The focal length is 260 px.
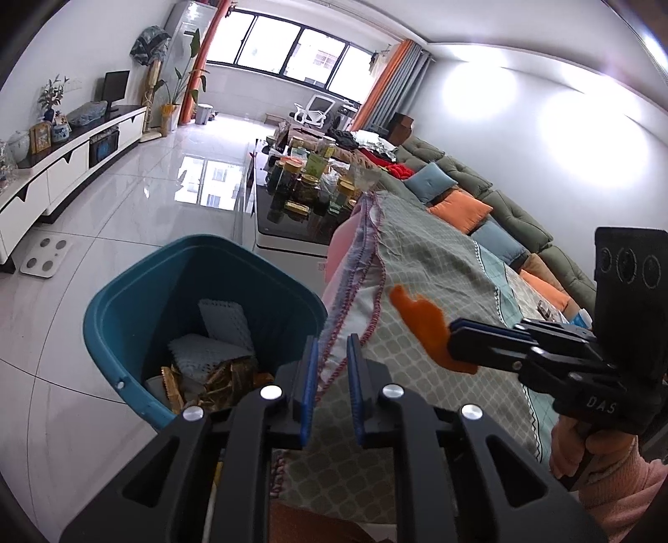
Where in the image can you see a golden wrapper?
(226, 380)

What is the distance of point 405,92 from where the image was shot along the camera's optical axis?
9.689 feet

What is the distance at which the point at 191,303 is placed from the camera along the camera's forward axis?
0.995 ft

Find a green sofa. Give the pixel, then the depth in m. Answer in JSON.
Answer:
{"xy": [480, 196], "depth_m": 1.934}

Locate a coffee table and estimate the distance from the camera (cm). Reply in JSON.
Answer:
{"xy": [277, 221], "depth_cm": 88.2}

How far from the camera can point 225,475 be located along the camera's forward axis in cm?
4.2

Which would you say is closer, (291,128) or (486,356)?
(486,356)

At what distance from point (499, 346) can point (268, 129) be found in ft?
14.60

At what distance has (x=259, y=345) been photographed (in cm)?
33.0

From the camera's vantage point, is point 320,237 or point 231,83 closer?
point 320,237

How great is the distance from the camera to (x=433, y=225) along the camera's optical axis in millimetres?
433

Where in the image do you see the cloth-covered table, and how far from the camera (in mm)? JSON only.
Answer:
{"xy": [439, 271], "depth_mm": 312}

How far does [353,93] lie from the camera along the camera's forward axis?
12.864 ft

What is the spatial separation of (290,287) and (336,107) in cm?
475.2

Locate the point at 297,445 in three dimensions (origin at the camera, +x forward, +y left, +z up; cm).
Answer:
(6.2, 1.1, -4.8)

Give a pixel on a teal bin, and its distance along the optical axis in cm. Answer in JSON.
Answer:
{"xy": [125, 292], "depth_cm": 18.5}

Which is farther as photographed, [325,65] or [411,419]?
[325,65]

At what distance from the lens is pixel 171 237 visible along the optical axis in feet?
3.81

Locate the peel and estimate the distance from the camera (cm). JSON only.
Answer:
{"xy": [422, 322], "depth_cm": 14.0}

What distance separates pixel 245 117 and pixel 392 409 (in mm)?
4894

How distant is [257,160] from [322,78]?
3.83m

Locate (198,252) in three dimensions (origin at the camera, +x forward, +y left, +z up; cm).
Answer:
(27.1, 16.0, 3.1)

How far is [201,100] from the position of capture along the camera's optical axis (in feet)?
10.38
